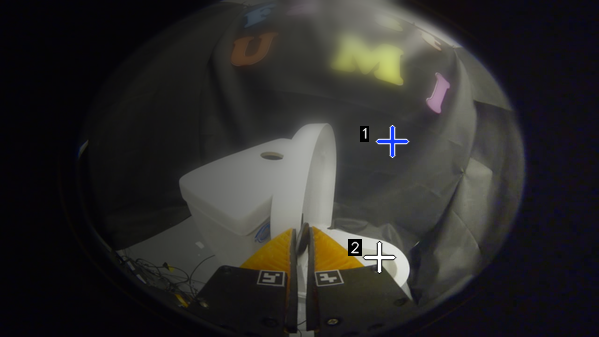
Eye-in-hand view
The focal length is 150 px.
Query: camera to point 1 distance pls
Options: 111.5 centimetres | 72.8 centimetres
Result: 72.8 centimetres
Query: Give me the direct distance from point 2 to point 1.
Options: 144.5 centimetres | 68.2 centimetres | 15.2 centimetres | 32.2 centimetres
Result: 68.2 centimetres
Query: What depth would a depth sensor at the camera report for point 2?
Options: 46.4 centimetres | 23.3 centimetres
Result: 46.4 centimetres
